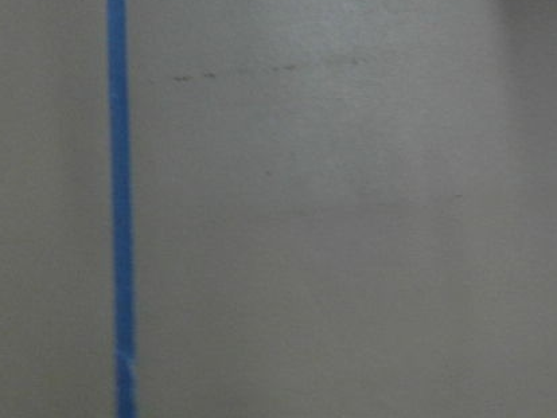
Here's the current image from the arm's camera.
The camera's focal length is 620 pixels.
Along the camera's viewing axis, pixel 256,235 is 0.324 m out.
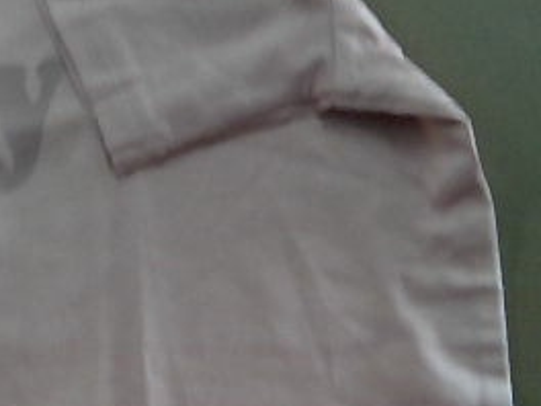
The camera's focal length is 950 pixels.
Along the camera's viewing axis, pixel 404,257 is 0.300 m out.
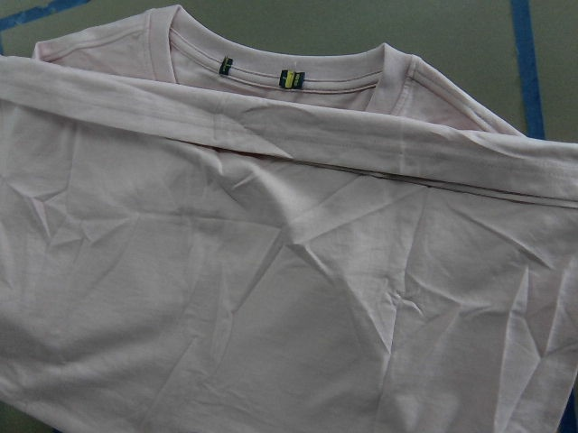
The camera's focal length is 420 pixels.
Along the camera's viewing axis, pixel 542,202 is 0.254 m out.
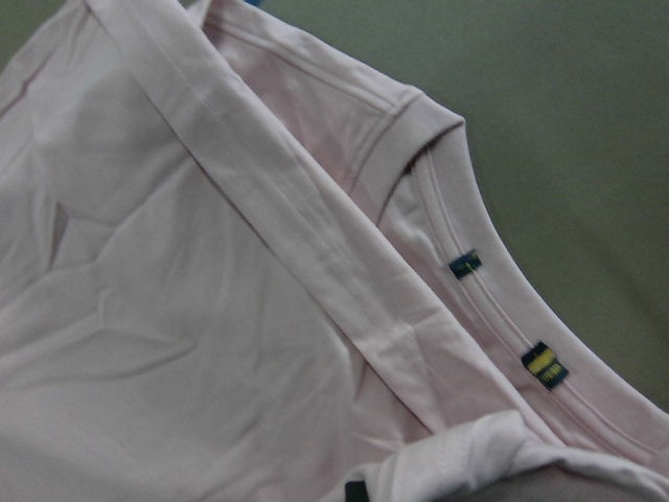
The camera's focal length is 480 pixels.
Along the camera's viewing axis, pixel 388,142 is 0.246 m out.
